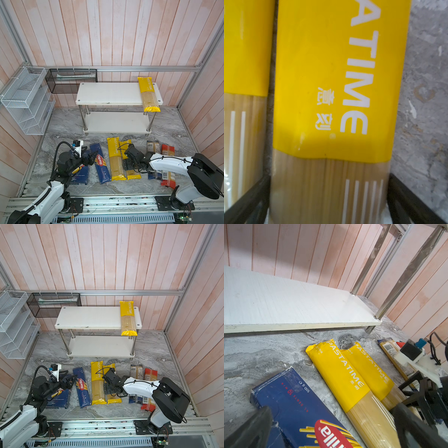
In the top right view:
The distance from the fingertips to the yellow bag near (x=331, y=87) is 6.7 cm.
